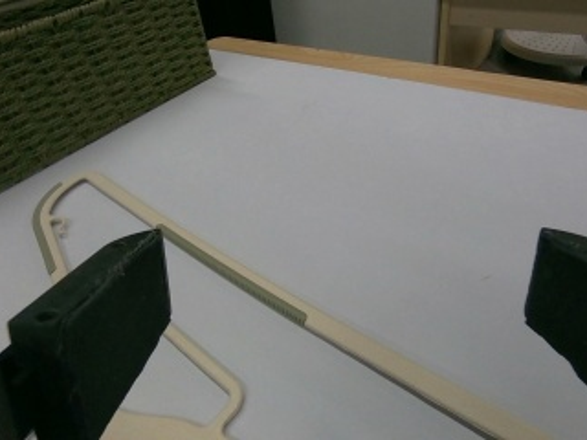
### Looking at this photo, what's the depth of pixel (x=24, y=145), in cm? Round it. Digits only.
39

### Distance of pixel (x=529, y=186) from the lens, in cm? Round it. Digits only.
28

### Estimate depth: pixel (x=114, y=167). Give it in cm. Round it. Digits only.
39

